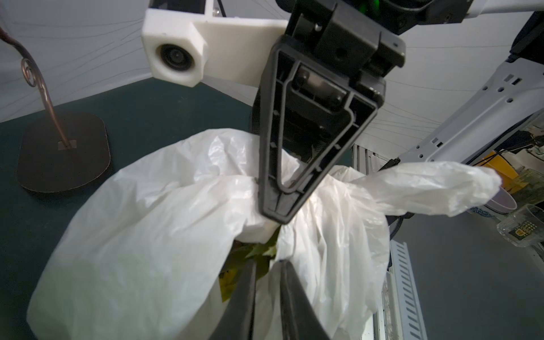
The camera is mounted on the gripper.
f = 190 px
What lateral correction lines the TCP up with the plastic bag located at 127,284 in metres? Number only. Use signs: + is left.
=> 0.056
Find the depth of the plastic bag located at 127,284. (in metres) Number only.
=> 0.075
